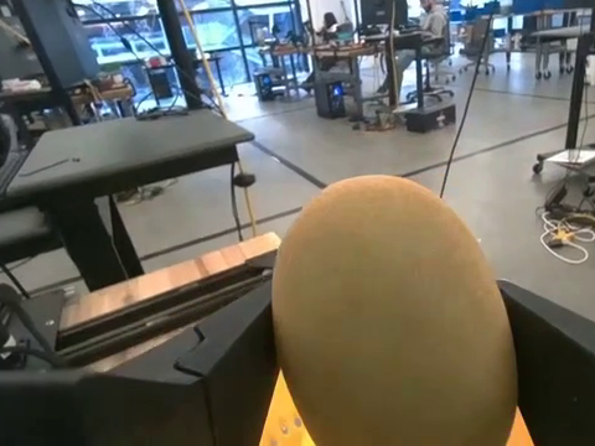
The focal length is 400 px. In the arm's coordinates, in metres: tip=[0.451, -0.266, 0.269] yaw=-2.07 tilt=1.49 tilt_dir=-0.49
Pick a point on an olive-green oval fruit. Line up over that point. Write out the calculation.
Olive-green oval fruit: pixel (394, 310)
Spot straight below the gripper: (397, 293)
Gap right in the image ≈ -0.002 m
Gap up in the image ≈ -0.026 m
Image right, in the arm's axes = (cos(yaw), sin(yaw)) = (cos(-2.07), sin(-2.07)) = (-0.479, -0.878)
Image up, in the arm's axes = (-sin(yaw), cos(yaw)) = (0.878, -0.479)
Move = gap right × image right + gap up × image up = -0.002 × (-0.479, -0.878) + (-0.026) × (0.878, -0.479) = (-0.022, 0.014) m
Goal = tip + move = (0.451, -0.266) + (-0.022, 0.014) = (0.429, -0.252) m
Distance to move = √((-0.022)² + 0.014²) = 0.026 m
Lined up before moving (within 0.02 m)? 0.026 ≥ 0.02, so no
